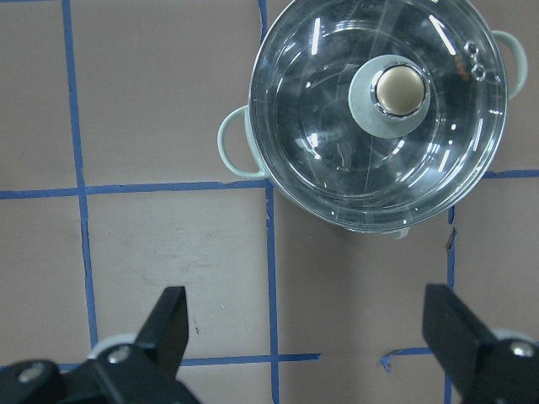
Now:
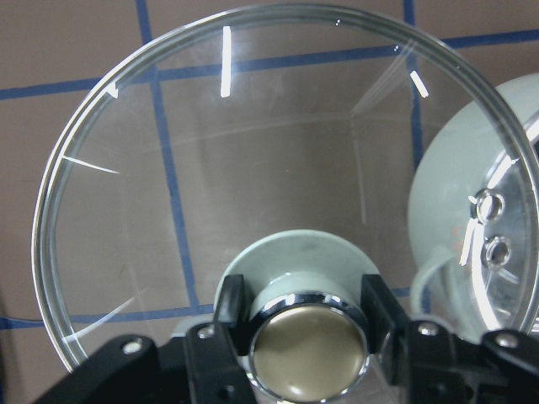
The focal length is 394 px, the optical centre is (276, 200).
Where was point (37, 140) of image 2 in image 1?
out of view
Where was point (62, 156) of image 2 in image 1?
out of view
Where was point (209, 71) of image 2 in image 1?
out of view
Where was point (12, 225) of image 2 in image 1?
out of view
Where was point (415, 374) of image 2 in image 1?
on the gripper
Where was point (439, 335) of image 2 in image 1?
on the gripper
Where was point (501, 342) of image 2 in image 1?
on the gripper
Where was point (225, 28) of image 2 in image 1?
out of view
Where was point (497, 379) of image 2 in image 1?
on the gripper
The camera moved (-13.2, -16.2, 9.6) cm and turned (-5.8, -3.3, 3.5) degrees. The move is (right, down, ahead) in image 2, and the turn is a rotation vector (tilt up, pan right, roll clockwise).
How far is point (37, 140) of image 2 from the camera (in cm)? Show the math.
In image 1: out of view, so can't triangulate
Estimated depth ≈ 38.1 cm
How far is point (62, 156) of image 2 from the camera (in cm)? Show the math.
In image 1: out of view, so can't triangulate
Estimated depth ≈ 17.7 cm
